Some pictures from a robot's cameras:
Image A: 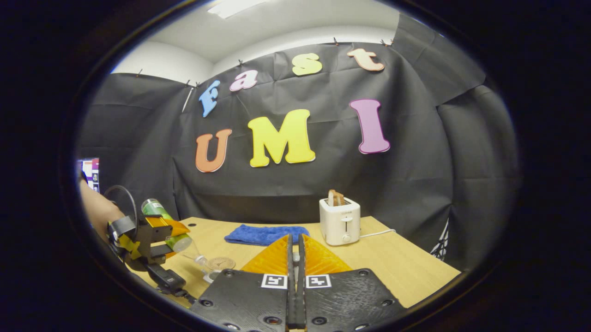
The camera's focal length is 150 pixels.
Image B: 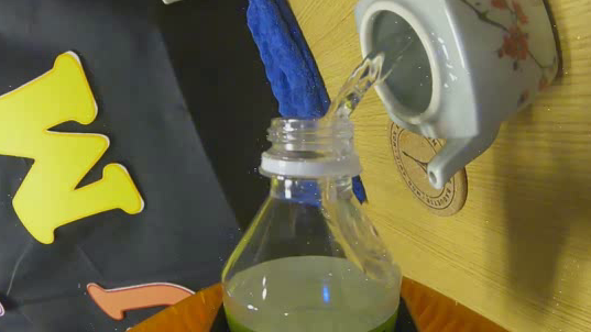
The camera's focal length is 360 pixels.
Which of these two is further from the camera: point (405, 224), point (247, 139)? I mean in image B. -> point (247, 139)
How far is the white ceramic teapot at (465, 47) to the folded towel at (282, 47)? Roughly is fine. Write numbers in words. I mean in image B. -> thirty-three centimetres
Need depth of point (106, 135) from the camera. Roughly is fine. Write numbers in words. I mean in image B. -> fifty-six centimetres
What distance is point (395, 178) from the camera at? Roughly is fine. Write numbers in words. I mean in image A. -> fifty-six centimetres
